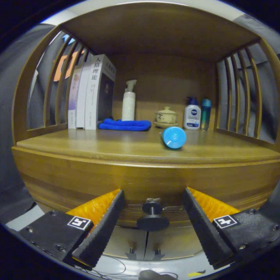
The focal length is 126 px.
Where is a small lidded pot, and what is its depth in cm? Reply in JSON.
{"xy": [166, 116], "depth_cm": 39.8}
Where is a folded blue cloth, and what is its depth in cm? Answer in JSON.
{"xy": [125, 124], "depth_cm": 34.1}
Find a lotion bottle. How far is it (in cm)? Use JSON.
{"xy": [192, 114], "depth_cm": 43.2}
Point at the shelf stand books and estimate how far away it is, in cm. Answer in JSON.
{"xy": [93, 93], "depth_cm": 28.6}
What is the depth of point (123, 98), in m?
0.445
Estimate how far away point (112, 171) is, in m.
0.129
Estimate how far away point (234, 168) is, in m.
0.135
